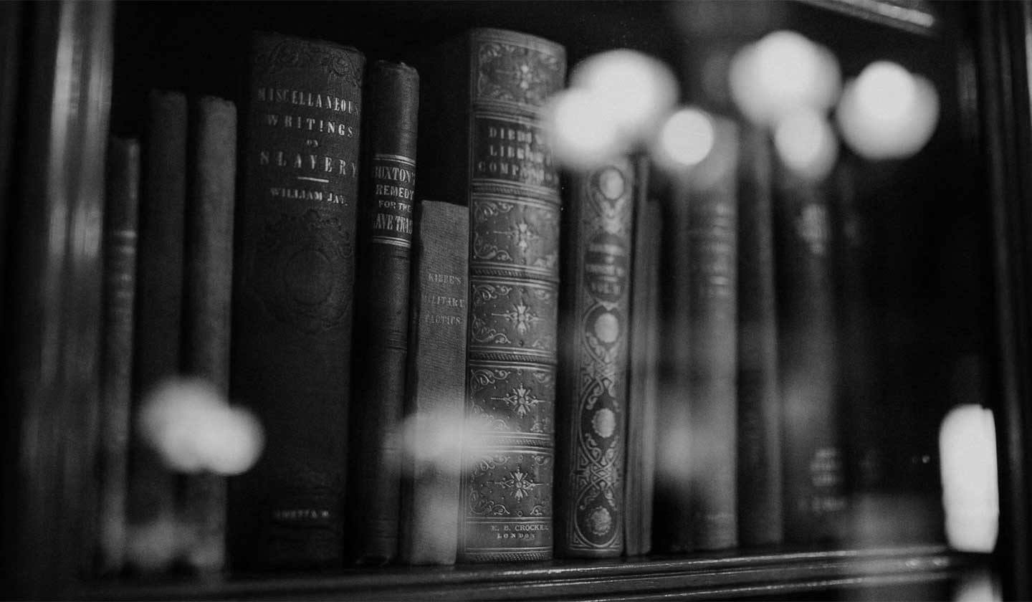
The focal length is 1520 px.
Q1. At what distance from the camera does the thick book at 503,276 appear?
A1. 0.652 m

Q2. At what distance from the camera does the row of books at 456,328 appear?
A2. 0.636 m

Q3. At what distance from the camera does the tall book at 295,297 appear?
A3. 0.601 m

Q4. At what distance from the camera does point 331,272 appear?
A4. 0.610 m

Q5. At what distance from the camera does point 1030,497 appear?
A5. 0.701 m

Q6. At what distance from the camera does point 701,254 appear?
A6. 0.718 m

